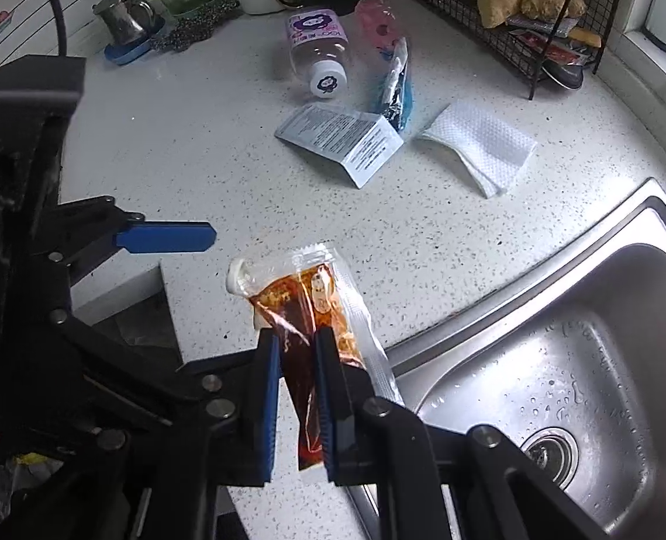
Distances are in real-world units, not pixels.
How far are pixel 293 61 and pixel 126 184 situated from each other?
0.235m

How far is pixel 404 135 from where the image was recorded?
1.050 ft

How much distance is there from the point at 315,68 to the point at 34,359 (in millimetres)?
339

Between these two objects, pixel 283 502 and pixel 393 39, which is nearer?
pixel 283 502

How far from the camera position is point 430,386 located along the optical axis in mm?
244

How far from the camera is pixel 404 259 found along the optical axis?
0.910 feet

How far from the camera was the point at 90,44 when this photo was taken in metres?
0.477

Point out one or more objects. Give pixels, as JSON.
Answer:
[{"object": "clear sauce packet", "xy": [315, 304]}]

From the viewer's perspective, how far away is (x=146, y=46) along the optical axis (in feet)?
1.431

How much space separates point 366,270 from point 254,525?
0.221 meters

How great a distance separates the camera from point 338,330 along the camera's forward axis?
12.2 cm

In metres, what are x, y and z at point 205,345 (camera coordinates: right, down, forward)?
(-0.103, 0.063, 0.273)

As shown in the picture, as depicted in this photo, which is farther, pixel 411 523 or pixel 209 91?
pixel 209 91

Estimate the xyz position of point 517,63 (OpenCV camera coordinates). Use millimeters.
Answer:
(212, -223, 310)

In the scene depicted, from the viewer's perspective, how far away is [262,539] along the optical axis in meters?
0.213

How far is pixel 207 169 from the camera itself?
13.21 inches

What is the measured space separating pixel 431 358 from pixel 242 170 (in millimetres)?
240

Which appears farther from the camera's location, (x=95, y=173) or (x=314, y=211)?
(x=95, y=173)
